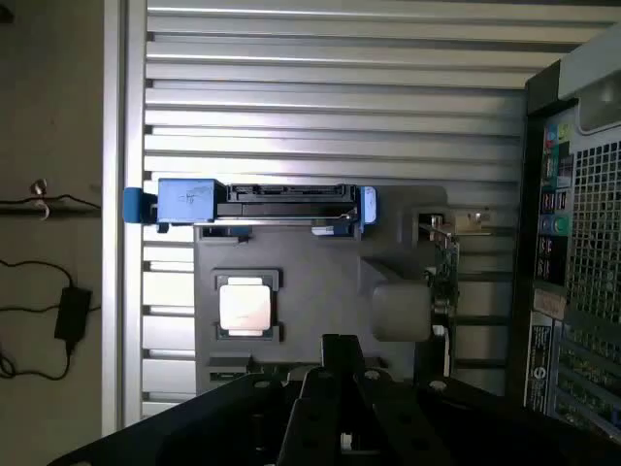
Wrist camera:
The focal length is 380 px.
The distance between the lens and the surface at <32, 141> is 120.4 centimetres.
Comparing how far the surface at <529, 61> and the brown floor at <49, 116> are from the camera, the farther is the brown floor at <49, 116>.
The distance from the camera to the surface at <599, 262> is 24.4 centimetres.
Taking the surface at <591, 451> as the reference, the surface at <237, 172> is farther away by 26.1 centimetres.
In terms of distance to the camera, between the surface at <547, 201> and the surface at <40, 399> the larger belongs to the surface at <40, 399>.
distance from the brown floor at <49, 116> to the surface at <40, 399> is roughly 91.5 centimetres
